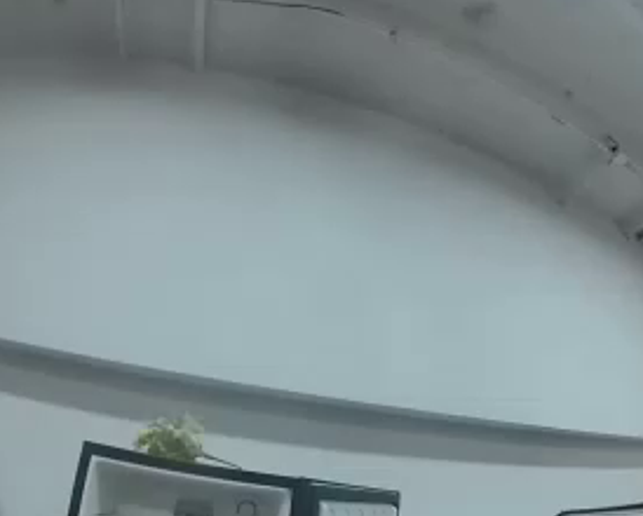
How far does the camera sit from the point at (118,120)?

I'd say 59.1 inches.

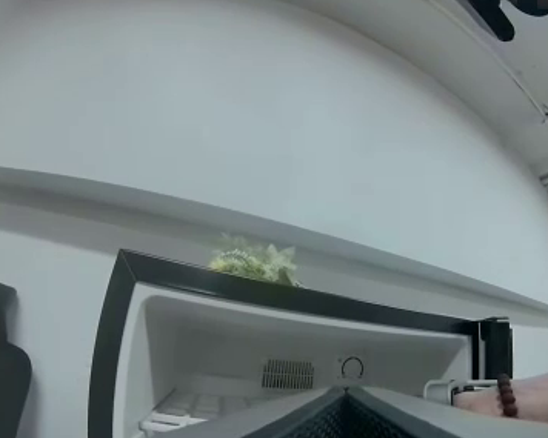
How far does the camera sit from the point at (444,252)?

I'd say 28.2 inches.

